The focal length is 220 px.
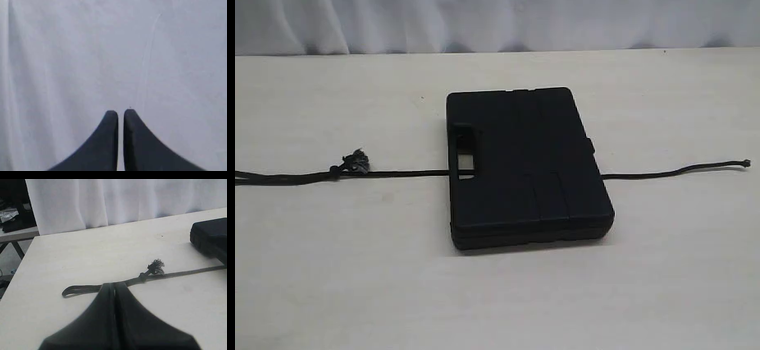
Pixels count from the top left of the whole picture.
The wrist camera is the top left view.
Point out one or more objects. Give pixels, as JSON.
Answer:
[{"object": "white curtain", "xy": [113, 44]}]

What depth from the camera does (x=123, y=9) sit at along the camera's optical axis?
1.359 ft

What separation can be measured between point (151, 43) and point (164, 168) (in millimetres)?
356

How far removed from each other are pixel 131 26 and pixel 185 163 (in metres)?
0.369

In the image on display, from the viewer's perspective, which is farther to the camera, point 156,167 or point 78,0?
point 78,0

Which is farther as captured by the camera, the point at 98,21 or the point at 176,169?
the point at 98,21

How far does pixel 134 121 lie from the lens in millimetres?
98

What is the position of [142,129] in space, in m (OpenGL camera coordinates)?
(0.012, -0.019, -0.094)

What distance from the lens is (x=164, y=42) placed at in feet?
1.292

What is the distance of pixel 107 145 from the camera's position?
0.267 feet

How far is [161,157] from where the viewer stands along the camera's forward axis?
0.229 ft

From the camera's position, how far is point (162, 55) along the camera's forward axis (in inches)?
15.51

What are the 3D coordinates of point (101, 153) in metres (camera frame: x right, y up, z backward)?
(-0.004, -0.022, -0.074)

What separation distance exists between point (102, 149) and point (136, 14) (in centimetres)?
36.9

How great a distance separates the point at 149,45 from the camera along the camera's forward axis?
400mm

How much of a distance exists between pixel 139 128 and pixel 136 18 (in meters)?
0.347

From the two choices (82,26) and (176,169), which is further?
(82,26)

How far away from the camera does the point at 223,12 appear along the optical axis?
0.366 metres
